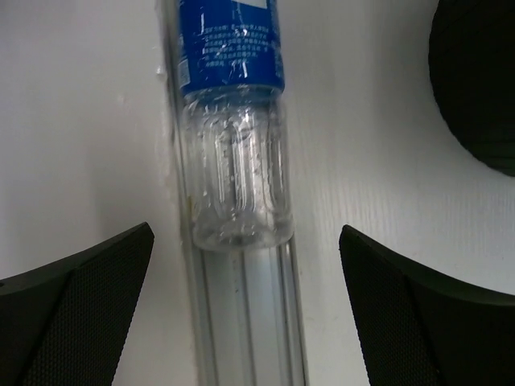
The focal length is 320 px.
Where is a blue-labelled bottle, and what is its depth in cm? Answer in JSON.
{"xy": [231, 78], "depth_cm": 17.0}
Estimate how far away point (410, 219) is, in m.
0.23
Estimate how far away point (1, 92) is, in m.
0.20
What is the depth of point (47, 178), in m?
0.21
